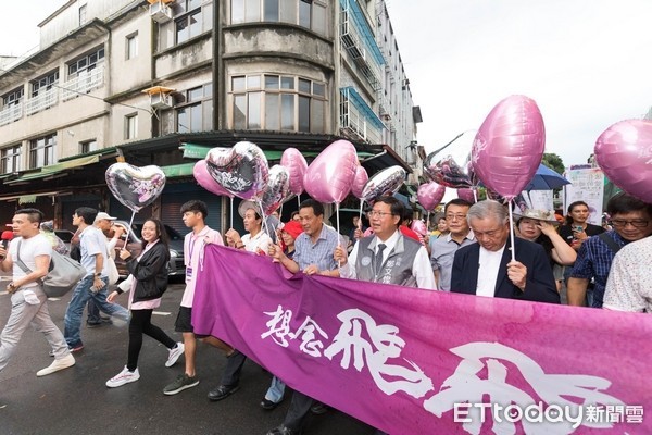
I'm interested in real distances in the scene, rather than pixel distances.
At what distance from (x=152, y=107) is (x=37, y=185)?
1112 centimetres

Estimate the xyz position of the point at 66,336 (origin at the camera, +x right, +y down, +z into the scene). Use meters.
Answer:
(-3.25, 1.49, 4.22)

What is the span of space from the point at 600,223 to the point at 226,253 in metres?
8.12

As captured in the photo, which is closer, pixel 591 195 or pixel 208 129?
pixel 591 195

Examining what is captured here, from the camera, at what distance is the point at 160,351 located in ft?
13.9

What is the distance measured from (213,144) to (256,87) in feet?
7.83

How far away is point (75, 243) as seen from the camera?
5.31 m

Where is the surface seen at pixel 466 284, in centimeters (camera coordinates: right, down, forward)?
(91, 43, 217)

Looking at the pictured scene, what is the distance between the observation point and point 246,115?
37.0 ft

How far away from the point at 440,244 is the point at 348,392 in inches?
77.0

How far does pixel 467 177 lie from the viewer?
146 inches

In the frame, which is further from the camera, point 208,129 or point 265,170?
point 208,129

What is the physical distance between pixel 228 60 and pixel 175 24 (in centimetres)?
366

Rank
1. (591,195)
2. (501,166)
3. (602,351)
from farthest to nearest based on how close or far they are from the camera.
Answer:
1. (591,195)
2. (501,166)
3. (602,351)

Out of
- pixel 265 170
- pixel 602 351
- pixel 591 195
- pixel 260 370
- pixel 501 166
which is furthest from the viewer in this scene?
pixel 591 195

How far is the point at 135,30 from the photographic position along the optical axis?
14.2 m

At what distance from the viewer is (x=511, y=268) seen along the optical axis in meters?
1.89

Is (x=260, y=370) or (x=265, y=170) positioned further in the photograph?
(x=260, y=370)

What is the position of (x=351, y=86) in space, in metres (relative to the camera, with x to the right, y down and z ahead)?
(0.99, -5.09, 13.09)

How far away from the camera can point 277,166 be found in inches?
163

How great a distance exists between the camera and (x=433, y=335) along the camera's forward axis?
1900mm

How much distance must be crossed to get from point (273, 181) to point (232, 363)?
1944mm

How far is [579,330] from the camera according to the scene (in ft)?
4.98
